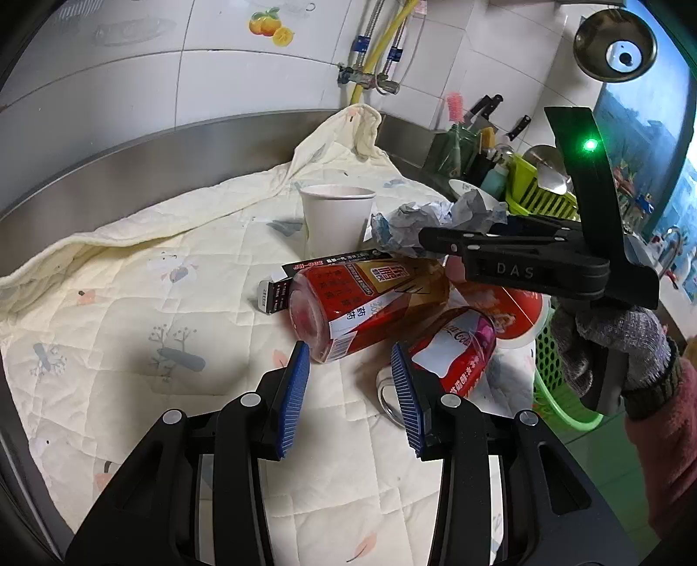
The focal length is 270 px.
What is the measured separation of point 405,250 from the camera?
0.753 feet

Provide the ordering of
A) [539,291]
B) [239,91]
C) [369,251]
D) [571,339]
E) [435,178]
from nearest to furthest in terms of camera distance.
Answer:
[539,291] → [571,339] → [369,251] → [239,91] → [435,178]

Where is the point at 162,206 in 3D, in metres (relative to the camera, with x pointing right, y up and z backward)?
(-0.230, 0.091, -0.260)

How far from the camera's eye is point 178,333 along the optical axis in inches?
7.43

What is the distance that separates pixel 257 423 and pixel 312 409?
0.120 metres

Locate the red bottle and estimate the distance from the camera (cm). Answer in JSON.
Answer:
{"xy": [362, 309], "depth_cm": 18.2}

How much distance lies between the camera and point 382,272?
21.2cm

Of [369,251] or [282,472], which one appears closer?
[282,472]

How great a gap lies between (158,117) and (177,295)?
0.224 m

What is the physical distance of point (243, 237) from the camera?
295 mm

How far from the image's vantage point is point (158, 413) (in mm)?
137

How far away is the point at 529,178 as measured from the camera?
0.526 m

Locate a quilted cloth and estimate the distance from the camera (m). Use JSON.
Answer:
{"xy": [131, 305], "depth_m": 0.187}

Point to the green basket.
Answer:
(562, 405)

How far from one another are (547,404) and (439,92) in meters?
0.783

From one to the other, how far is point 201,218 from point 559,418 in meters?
0.563

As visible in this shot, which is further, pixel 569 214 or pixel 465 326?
pixel 569 214

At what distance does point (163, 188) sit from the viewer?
26.5 centimetres

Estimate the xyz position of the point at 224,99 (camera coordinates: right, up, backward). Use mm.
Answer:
(-179, 257, -285)

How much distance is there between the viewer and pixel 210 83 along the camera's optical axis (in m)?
0.248
